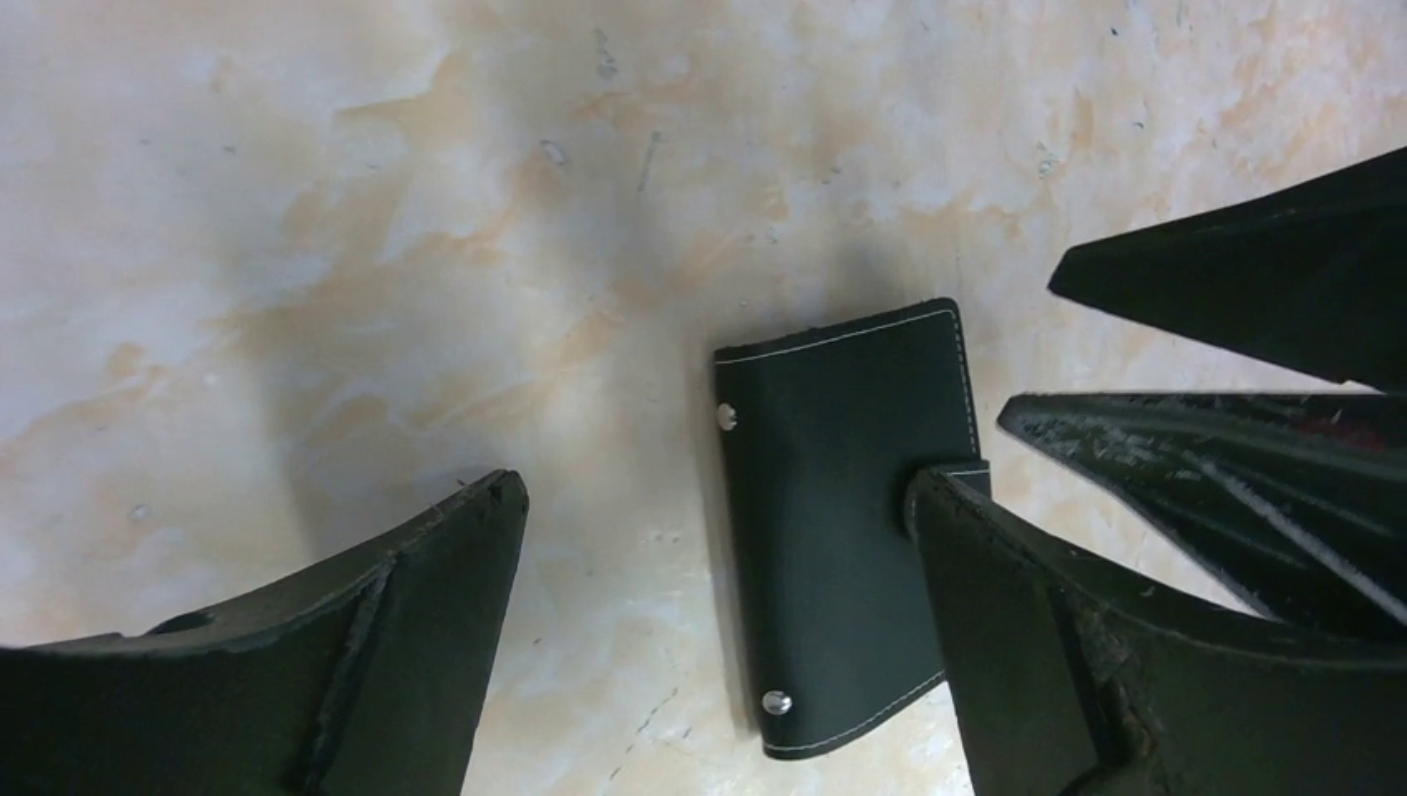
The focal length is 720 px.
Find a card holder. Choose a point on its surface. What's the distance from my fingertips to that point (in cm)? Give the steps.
Where the fingertips would meet: at (715, 491), depth: about 14.9 cm
Card holder: at (847, 413), depth: about 17.8 cm
Forward = object depth - fingertip depth = 17.8 - 14.9 = 2.9 cm
Right of the fingertips: about 3.3 cm
Down from the fingertips: about -1.5 cm
Distance = sqrt(forward^2 + right^2 + down^2) = sqrt(2.9^2 + 3.3^2 + (-1.5)^2) = 4.6 cm
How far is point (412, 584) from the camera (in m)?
0.097
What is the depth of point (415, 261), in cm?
14.1
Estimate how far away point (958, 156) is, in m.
0.215
